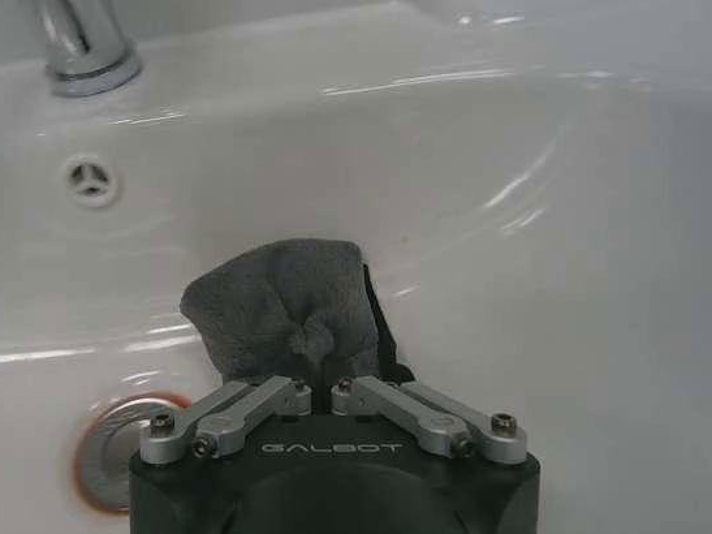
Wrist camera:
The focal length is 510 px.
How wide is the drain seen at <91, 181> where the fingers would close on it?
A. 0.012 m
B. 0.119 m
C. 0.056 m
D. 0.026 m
D. 0.026 m
